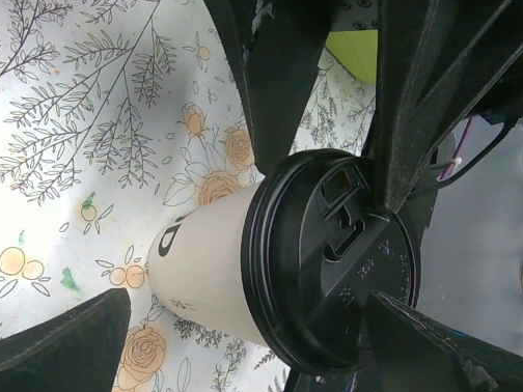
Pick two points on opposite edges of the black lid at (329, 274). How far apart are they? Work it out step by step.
Actual size ≈ 8.0 cm
Opposite edges: (320, 151), (337, 371)
Size in the image = √((337 − 320)² + (371 − 151)²) = 221 px
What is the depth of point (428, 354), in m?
0.099
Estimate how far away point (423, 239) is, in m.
0.445
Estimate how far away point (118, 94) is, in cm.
22.4
